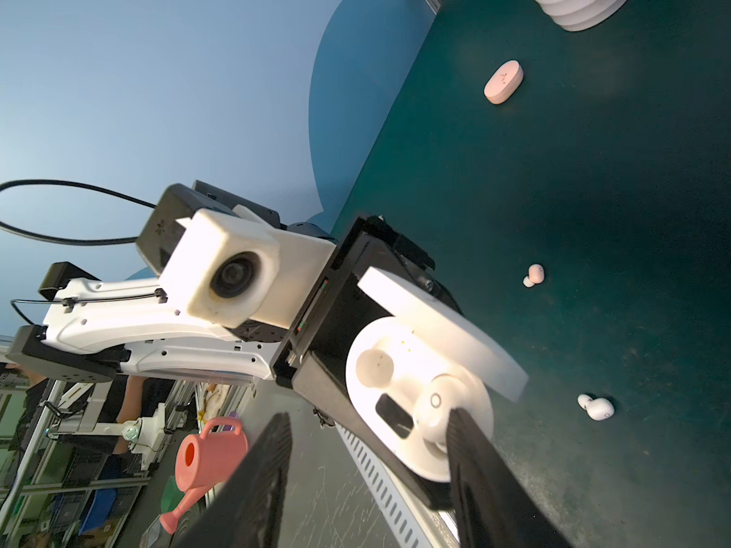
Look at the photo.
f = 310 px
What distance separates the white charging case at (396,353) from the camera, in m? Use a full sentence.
From the viewpoint of this photo, the white charging case at (396,353) is 0.123 m away.

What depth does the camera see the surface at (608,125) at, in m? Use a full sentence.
The camera is separated from the surface at (608,125) by 0.361 m.

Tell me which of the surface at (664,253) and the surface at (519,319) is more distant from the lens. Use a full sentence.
Between the surface at (664,253) and the surface at (519,319), the more distant from the lens is the surface at (519,319).

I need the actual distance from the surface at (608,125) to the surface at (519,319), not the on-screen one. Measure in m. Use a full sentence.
The surface at (608,125) and the surface at (519,319) are 0.241 m apart.

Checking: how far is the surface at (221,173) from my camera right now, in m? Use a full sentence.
From where the picture was taken, the surface at (221,173) is about 0.630 m away.

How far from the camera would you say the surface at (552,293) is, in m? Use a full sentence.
The surface at (552,293) sits 0.361 m from the camera.

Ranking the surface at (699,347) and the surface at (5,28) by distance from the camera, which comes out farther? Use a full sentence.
Of the surface at (699,347) and the surface at (5,28), the one with the larger depth is the surface at (5,28).

